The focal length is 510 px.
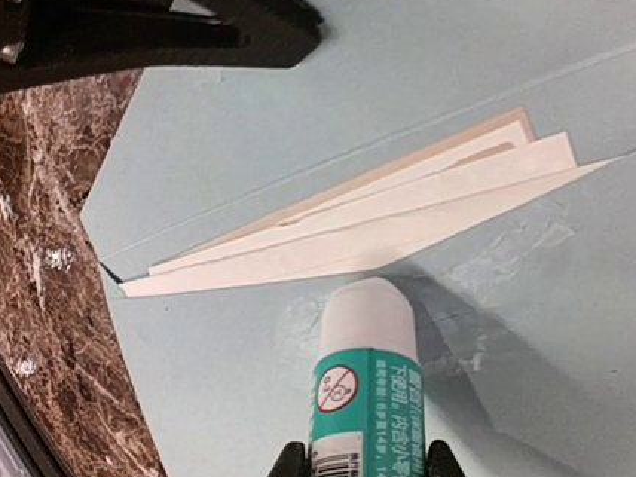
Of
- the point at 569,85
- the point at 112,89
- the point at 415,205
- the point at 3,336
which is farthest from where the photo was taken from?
the point at 3,336

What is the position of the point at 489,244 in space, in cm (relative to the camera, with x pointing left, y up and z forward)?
(-3.7, -0.2, 10.7)

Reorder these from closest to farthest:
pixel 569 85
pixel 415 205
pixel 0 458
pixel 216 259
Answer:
1. pixel 569 85
2. pixel 415 205
3. pixel 216 259
4. pixel 0 458

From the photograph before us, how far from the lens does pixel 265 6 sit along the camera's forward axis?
0.089m

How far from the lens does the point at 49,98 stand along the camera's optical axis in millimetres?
190

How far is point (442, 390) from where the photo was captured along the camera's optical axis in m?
0.117

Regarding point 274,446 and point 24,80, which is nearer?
point 24,80

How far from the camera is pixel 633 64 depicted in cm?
8.6

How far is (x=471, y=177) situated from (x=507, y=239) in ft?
0.052

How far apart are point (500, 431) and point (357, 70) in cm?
9.2

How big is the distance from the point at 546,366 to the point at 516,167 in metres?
0.045

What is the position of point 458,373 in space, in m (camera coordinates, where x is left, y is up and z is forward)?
(-0.033, -0.032, 0.115)

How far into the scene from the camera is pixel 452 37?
0.328 ft

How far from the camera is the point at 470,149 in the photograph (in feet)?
0.347

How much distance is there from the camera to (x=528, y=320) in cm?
10.5

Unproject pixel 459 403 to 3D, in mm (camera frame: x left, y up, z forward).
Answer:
(-34, -40, 115)

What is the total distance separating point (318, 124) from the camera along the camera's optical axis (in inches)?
4.75

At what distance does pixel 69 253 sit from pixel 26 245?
0.041 meters

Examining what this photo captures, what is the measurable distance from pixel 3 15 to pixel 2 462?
1.043 ft

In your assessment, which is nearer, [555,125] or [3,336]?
[555,125]

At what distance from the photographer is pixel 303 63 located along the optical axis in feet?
0.377

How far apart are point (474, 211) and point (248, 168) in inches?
2.38
